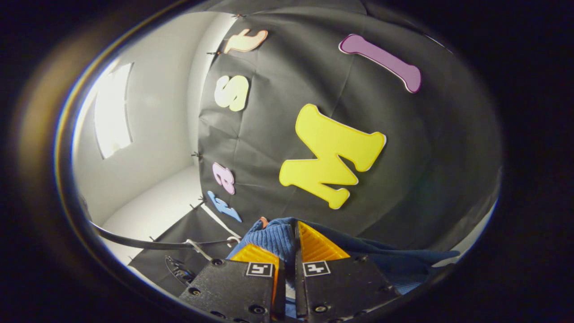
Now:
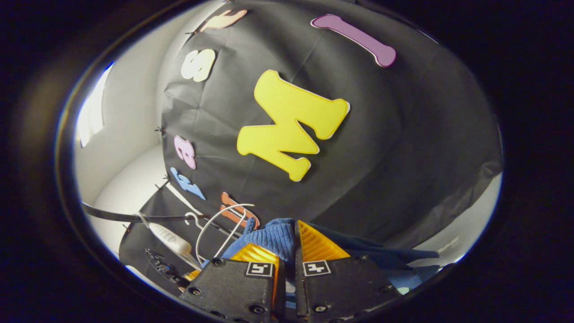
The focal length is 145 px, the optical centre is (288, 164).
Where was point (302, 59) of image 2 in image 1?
[338, 91]
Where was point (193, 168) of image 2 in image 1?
[231, 193]
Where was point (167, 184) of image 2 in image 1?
[201, 204]
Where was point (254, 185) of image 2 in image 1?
[295, 213]
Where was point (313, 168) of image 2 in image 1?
[351, 196]
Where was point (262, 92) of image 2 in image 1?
[303, 127]
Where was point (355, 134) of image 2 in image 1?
[391, 165]
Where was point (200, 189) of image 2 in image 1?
[237, 213]
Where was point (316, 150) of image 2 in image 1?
[355, 182]
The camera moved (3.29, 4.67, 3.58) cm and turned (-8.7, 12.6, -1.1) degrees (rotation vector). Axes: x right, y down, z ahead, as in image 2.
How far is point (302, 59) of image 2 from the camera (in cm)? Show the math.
Same point in image 1: (338, 91)
Lens distortion: too large to triangulate
Depth by eye ≈ 32.2 cm
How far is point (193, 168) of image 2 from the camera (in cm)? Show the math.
Same point in image 1: (231, 193)
Lens distortion: too large to triangulate
Depth by eye ≈ 73.8 cm
